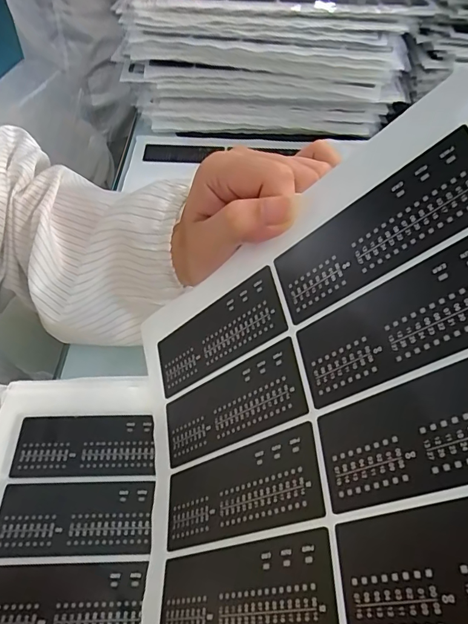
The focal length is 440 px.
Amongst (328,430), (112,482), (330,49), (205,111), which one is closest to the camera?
(328,430)

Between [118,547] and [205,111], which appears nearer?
[118,547]

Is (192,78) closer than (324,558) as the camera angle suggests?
No

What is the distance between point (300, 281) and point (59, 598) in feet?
0.62

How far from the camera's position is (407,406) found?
0.15 m

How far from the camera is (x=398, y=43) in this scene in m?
0.47

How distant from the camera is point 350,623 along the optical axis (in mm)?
138

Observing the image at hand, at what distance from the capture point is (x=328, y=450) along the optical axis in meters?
0.17

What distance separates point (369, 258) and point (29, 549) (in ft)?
0.71

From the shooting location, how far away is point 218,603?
17.8cm

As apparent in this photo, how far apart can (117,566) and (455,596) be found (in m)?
0.16

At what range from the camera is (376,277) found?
0.18 metres

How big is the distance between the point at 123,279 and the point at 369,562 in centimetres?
20.3

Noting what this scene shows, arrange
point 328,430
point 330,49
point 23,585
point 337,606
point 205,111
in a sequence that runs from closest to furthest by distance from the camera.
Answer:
point 337,606 < point 328,430 < point 23,585 < point 330,49 < point 205,111

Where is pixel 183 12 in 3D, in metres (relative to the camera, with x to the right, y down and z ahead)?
(-0.051, -0.303, 0.438)

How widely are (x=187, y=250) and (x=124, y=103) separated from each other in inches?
37.37

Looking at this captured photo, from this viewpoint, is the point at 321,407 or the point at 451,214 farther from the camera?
the point at 321,407

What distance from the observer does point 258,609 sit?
6.47 inches

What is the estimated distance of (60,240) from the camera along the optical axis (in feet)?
1.10

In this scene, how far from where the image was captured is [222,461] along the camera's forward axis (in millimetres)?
210

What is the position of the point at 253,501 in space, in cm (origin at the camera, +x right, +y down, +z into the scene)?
(0.8, 7.9, 18.7)

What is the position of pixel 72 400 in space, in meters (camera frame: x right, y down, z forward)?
(-0.101, 0.055, 0.273)
